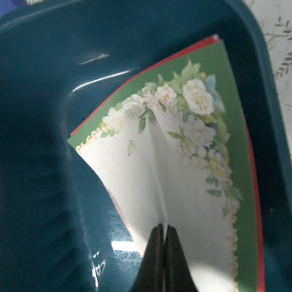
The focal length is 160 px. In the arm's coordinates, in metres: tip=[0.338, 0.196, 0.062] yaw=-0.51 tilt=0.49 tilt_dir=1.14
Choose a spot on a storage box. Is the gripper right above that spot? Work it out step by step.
Storage box: at (15, 151)
Going straight down, the gripper lands at: (169, 207)
Offset right in the image ≈ -0.100 m
Offset up in the image ≈ 0.046 m
Image right, in the arm's axes = (cos(yaw), sin(yaw)) = (cos(-0.51), sin(-0.51)) = (0.873, -0.488)
Image up, in the arm's axes = (-sin(yaw), cos(yaw)) = (0.488, 0.873)
Move = offset right × image right + offset up × image up = -0.100 × (0.873, -0.488) + 0.046 × (0.488, 0.873) = (-0.065, 0.089) m
Goal = tip + move = (0.338, 0.196) + (-0.065, 0.089) = (0.273, 0.285) m
Length of the move = √((-0.065)² + 0.089²) = 0.110 m
Lined up (within 0.02 m)? 0.110 ≥ 0.02, so no
